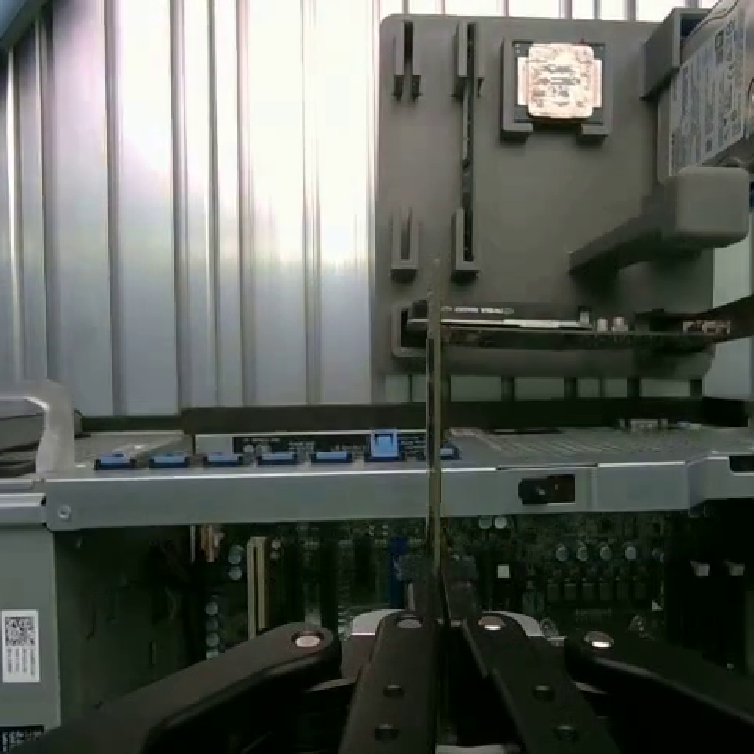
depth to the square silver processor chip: 35.8 cm.
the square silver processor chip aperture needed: 4.4 cm.
